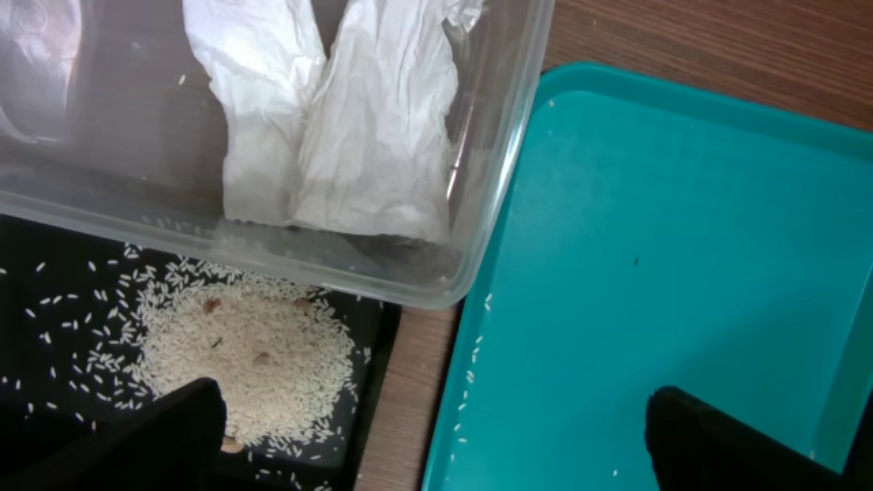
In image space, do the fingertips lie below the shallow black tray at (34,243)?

Yes.

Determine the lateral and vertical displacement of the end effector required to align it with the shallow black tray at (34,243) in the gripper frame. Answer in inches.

You'd move 10.0 in left and 1.9 in down.

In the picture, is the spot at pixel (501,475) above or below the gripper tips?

In the picture, the spot at pixel (501,475) is below the gripper tips.

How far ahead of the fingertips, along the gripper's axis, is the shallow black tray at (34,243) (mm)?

That'd be 179 mm.

